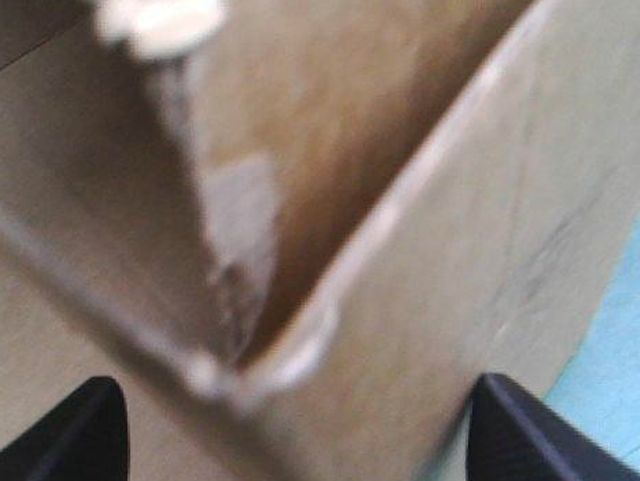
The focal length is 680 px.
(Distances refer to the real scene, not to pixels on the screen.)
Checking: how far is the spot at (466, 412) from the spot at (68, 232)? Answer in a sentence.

A straight line from the spot at (466, 412) to the spot at (68, 232) would be 0.202 meters long.

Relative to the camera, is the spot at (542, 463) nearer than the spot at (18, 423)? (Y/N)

Y

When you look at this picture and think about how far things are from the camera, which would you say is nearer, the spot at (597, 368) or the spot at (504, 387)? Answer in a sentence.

Measured from the camera, the closer of the spot at (597, 368) and the spot at (504, 387) is the spot at (504, 387).

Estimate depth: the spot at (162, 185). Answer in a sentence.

The depth of the spot at (162, 185) is 0.280 meters.

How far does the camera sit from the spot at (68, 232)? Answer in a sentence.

By my estimate, the spot at (68, 232) is 0.275 meters from the camera.

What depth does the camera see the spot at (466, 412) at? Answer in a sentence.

Relative to the camera, the spot at (466, 412) sits at a depth of 0.122 meters.

